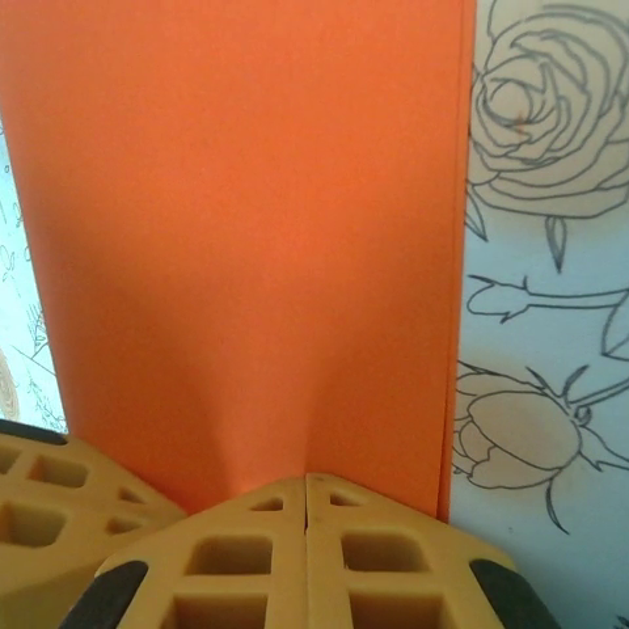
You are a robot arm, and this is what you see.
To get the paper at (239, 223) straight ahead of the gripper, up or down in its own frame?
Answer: up
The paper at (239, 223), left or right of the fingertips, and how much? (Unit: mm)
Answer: 11 millimeters left
